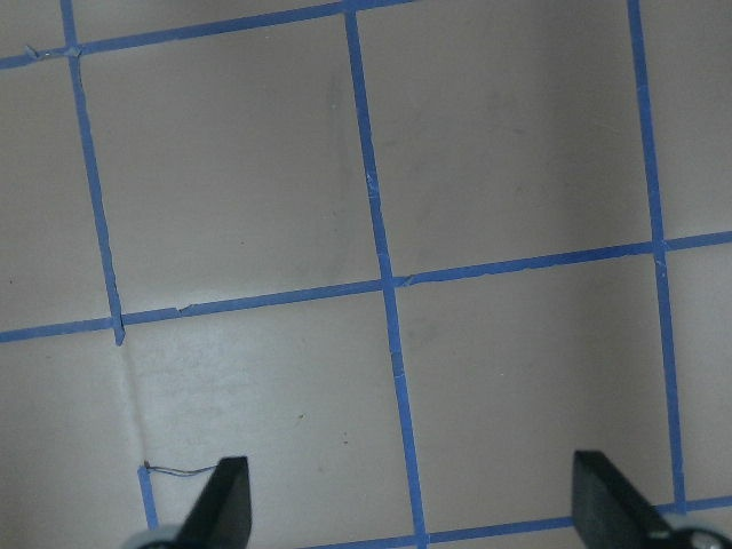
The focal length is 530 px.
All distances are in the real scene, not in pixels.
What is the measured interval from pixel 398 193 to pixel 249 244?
5.47 inches

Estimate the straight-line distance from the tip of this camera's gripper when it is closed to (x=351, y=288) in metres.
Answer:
0.318

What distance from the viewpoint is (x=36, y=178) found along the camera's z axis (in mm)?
472

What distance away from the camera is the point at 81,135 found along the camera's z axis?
46.8 centimetres

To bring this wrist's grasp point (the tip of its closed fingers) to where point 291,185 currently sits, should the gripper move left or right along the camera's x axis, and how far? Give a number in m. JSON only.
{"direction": "left", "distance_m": 0.080}

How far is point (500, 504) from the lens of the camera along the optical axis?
1.599 feet

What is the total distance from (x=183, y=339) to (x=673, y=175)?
454 mm

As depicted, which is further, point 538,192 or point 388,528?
point 388,528

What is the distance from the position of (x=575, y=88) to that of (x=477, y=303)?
0.202 m

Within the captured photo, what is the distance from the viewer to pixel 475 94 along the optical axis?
17.97 inches

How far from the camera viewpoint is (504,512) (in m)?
0.488

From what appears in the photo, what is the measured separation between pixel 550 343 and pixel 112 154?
422 millimetres

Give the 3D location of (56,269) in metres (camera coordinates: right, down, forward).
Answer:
(-0.281, -0.005, 0.479)

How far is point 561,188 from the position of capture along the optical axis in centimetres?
46.1

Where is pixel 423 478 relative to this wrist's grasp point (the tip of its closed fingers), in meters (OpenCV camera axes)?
(0.039, 0.129, 0.327)

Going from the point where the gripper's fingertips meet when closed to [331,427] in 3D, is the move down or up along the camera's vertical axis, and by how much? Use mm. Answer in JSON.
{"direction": "down", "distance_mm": 82}

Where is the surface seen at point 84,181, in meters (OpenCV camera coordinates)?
(-0.252, -0.083, 0.472)

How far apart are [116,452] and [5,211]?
24.1 cm

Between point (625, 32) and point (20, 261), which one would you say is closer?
point (625, 32)

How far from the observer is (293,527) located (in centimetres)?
49.5

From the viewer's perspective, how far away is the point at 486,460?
484 mm

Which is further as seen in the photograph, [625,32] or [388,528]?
[388,528]

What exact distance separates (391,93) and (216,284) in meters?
0.228

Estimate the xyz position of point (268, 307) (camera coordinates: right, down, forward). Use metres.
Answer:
(-0.090, 0.029, 0.477)

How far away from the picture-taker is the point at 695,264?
464 millimetres
